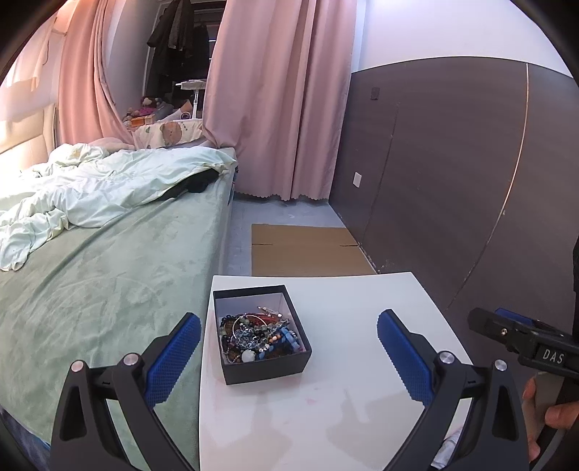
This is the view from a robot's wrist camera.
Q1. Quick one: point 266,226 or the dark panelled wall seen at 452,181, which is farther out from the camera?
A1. Point 266,226.

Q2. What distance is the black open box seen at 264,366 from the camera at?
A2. Roughly 22.4 cm.

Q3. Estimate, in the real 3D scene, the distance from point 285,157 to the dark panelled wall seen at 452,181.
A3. Roughly 119.7 cm.

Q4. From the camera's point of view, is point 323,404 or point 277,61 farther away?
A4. Point 277,61.

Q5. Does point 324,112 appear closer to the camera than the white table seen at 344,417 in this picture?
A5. No.

